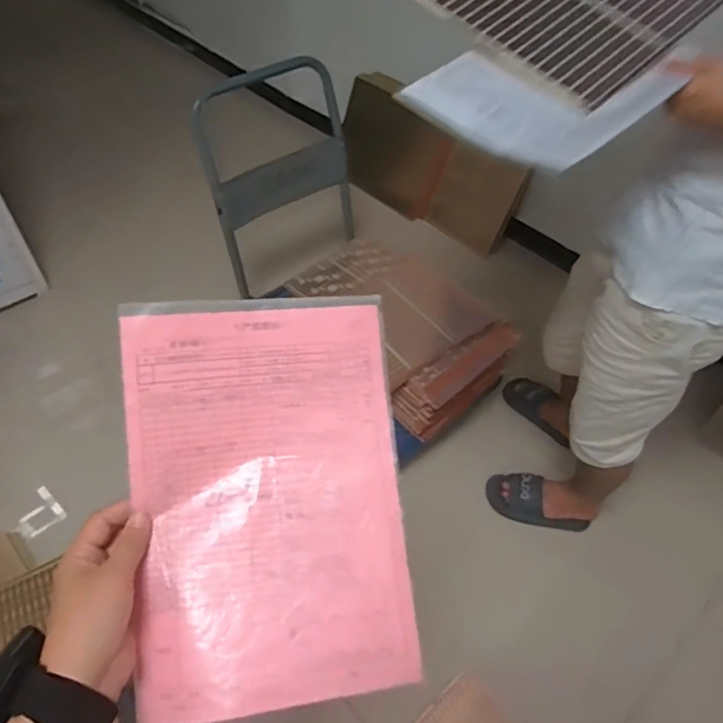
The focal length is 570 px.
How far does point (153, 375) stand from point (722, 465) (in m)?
1.693

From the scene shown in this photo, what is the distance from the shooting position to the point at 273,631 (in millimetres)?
425

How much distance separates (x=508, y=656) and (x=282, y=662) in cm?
136.3

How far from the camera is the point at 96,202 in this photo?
207.4 centimetres

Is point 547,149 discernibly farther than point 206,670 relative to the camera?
Yes

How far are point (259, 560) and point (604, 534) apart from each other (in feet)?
4.599

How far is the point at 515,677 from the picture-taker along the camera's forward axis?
152.6cm

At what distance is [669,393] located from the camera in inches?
37.00

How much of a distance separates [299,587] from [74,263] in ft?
6.200

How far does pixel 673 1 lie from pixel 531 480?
1112mm

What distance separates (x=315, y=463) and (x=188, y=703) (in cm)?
18.7

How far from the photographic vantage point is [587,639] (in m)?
1.467

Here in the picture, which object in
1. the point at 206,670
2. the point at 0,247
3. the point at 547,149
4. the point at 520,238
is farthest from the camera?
the point at 520,238

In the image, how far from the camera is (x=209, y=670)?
41.0cm

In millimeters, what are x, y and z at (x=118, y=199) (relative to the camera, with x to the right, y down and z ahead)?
(-913, -606, 2073)

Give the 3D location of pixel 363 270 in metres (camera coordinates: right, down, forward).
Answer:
(0.004, -0.270, 1.661)

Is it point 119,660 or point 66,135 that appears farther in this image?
point 66,135

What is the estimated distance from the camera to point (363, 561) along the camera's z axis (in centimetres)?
45.7

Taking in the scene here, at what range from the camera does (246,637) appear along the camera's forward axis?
419 mm

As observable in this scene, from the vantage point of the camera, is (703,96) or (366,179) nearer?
(703,96)

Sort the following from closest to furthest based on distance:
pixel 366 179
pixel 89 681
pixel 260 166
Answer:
1. pixel 89 681
2. pixel 260 166
3. pixel 366 179

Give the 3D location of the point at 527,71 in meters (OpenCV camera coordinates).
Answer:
(0.181, -0.319, 0.615)

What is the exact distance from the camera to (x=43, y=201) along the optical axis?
2107mm
